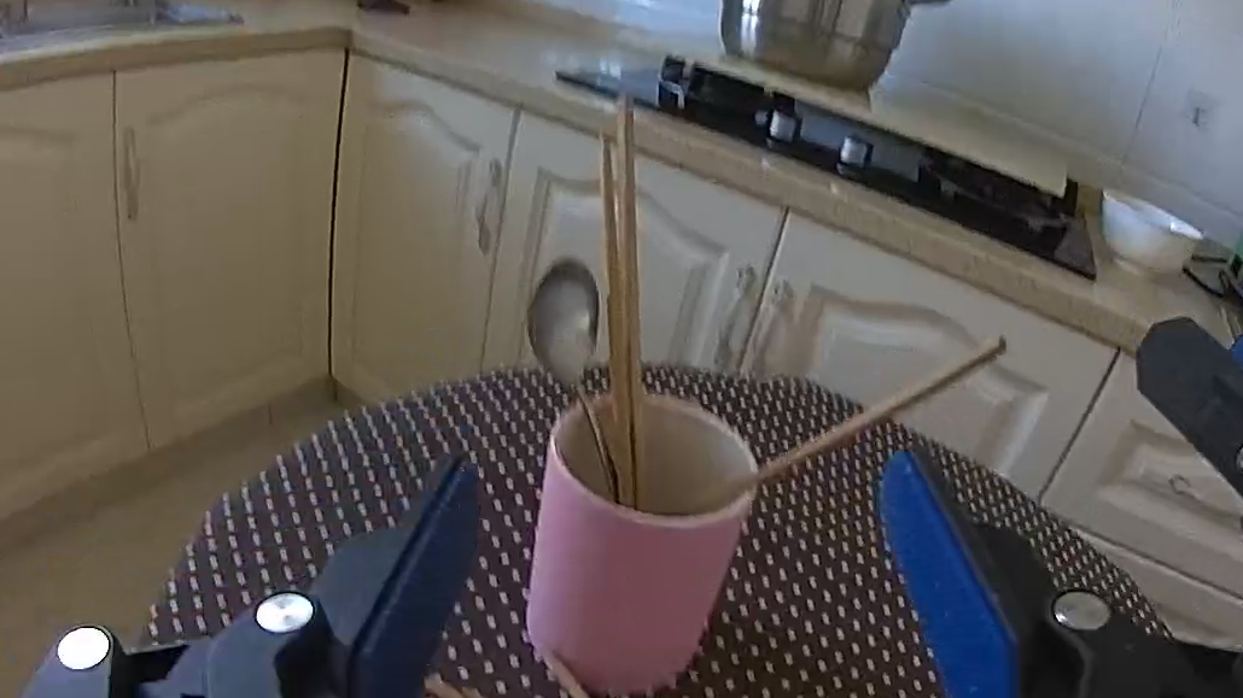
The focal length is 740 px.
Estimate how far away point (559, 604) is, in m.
0.276
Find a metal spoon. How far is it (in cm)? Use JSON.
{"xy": [565, 316], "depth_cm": 28.0}
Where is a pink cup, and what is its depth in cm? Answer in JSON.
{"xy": [631, 559], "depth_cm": 25.3}
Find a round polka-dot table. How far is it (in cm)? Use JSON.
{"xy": [840, 697], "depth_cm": 30.5}
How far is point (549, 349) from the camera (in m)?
0.278
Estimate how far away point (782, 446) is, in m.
0.490
